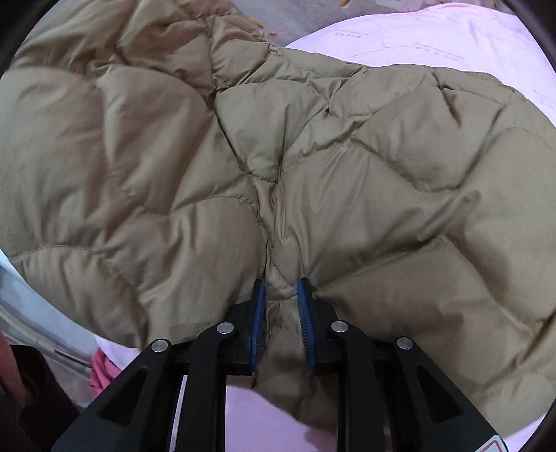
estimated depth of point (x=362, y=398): 0.04 metres
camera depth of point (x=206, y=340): 0.07 metres
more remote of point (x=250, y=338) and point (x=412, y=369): Point (x=250, y=338)
